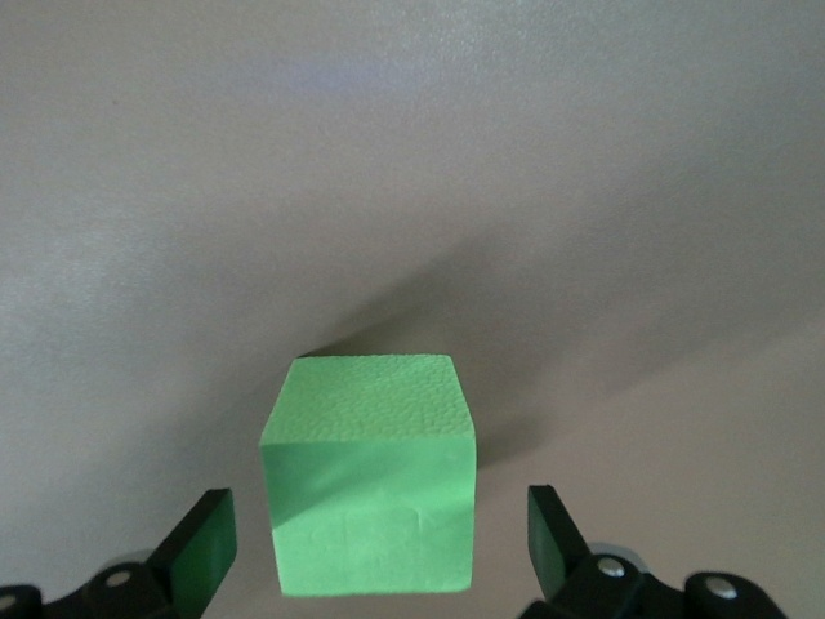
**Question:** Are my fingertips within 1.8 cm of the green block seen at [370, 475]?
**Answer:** nope

